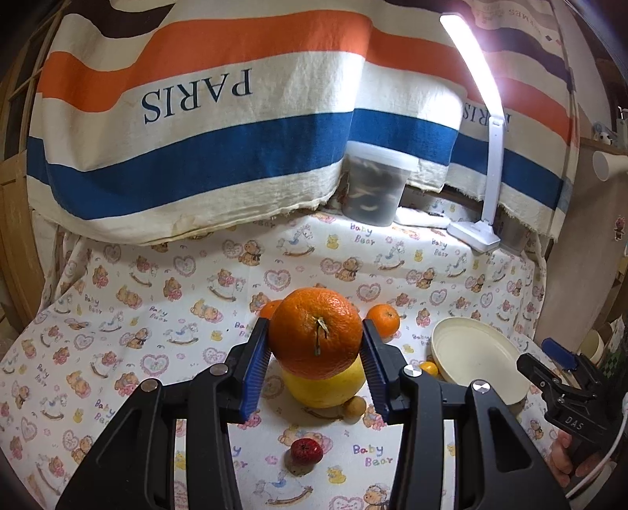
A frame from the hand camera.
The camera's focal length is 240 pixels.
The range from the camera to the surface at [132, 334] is 24.0 centimetres.
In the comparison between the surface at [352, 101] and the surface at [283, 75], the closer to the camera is the surface at [283, 75].
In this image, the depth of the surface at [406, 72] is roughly 26.0 centimetres.
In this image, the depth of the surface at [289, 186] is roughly 25.0 centimetres.
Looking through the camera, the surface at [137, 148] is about 18.2 centimetres away.
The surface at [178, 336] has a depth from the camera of 25.9 centimetres.
